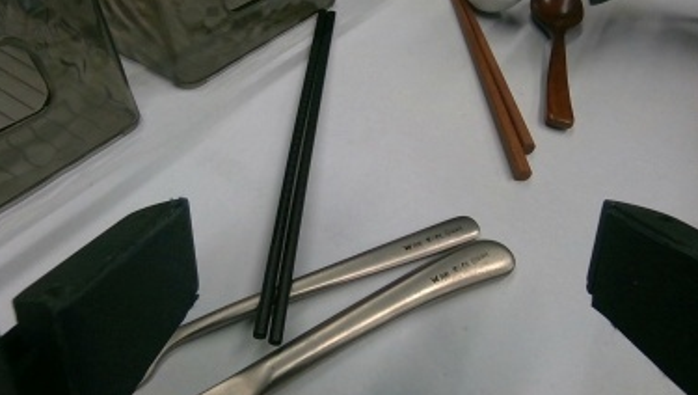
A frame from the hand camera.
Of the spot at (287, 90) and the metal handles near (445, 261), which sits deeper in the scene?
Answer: The spot at (287, 90)
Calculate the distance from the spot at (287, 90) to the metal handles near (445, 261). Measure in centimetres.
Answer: 13.5cm
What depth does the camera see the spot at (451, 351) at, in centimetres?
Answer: 14.6cm
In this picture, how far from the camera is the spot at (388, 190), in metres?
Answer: 0.191m
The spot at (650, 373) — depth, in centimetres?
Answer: 14.6cm
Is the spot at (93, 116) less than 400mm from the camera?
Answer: Yes
